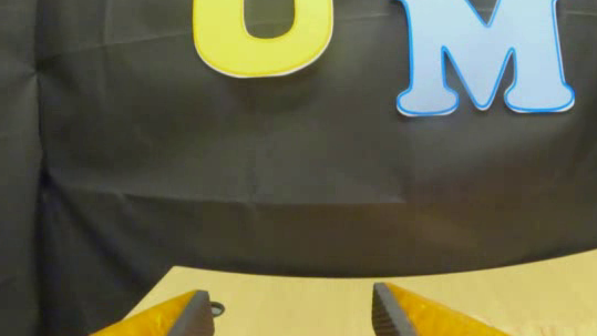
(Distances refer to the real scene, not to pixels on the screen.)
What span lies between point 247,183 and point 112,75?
500mm

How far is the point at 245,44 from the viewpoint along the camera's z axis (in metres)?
0.772

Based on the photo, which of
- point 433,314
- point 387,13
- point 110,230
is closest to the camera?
point 433,314

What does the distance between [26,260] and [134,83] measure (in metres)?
0.671

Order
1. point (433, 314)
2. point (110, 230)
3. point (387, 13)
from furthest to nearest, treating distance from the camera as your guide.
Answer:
point (110, 230) → point (387, 13) → point (433, 314)

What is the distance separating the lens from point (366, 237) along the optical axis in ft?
2.500

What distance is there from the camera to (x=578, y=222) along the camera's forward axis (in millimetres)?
665

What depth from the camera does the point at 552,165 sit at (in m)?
0.659

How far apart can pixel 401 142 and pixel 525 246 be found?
42.8 cm

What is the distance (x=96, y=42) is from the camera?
83.3 centimetres

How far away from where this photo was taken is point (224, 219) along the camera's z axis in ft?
2.654

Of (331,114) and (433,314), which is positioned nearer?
(433,314)

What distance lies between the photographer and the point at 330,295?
704mm

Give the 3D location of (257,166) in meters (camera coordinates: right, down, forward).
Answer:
(-0.091, -0.002, 0.785)

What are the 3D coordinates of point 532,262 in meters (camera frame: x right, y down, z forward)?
(0.560, 0.275, 0.695)

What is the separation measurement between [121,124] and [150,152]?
124mm

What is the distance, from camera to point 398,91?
0.722 m

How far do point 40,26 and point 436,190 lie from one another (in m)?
1.282

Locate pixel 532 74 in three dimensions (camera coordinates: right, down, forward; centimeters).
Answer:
(52.8, -21.9, 64.3)

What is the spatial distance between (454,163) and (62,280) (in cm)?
117.0

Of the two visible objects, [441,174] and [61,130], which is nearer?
[441,174]

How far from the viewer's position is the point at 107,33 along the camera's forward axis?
32.58 inches
